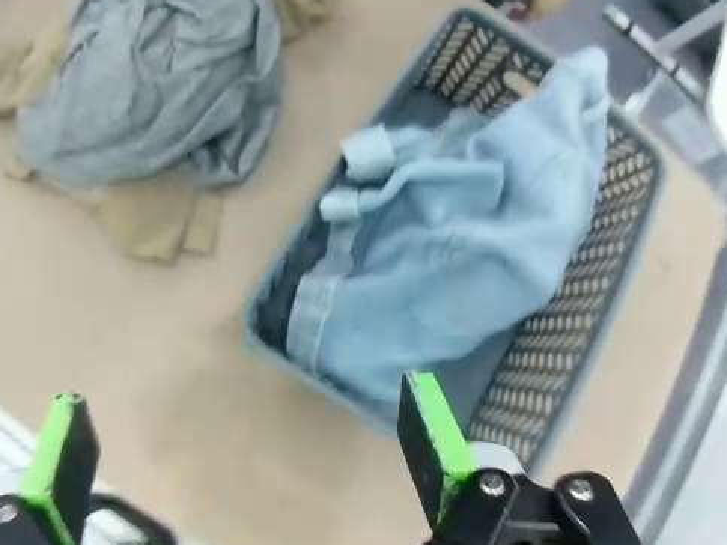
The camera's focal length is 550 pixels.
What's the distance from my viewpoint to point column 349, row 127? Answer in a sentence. From the viewpoint of this photo, point column 349, row 127 is 476 mm away.
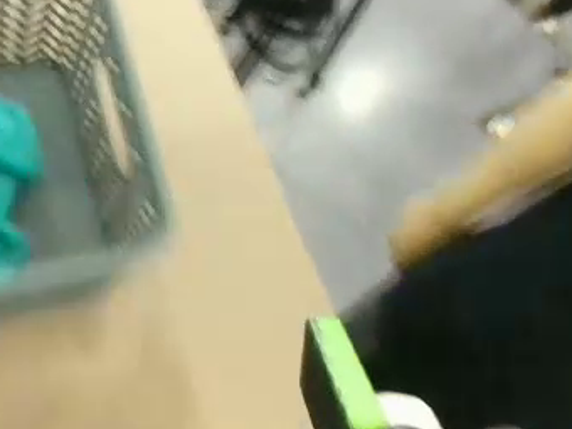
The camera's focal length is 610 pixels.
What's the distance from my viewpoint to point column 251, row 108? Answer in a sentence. From the viewpoint of this photo, point column 251, row 108 is 1646 mm away.
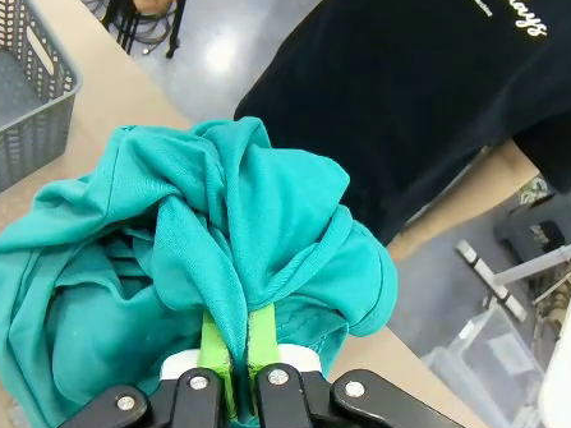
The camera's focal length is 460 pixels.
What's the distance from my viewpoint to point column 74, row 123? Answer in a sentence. From the viewpoint of this photo, point column 74, row 123 is 555 mm away.
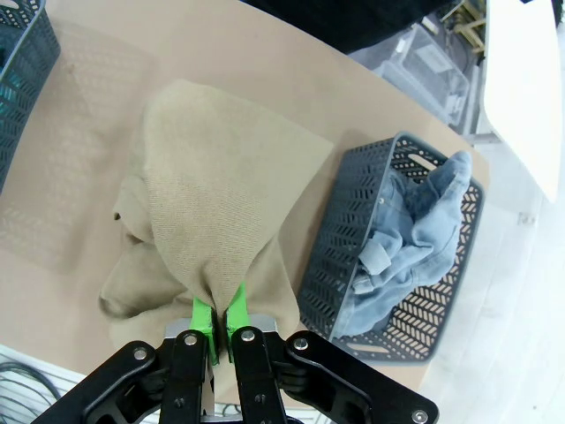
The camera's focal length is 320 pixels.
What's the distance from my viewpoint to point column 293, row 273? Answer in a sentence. From the viewpoint of this photo, point column 293, row 273 is 477 mm away.
